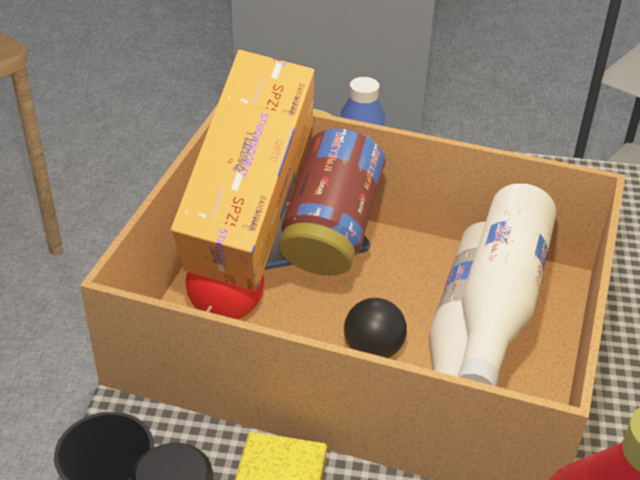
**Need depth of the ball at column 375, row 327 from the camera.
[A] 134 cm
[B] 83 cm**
B

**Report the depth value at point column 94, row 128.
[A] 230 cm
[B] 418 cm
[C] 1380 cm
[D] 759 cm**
A

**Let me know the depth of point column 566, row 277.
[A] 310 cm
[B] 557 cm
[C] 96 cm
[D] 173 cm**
C

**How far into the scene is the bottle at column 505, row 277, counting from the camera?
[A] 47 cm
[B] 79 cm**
B

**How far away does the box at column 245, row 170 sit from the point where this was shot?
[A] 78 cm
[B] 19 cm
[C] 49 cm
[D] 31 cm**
A

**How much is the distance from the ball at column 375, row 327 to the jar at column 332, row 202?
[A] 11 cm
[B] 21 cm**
A

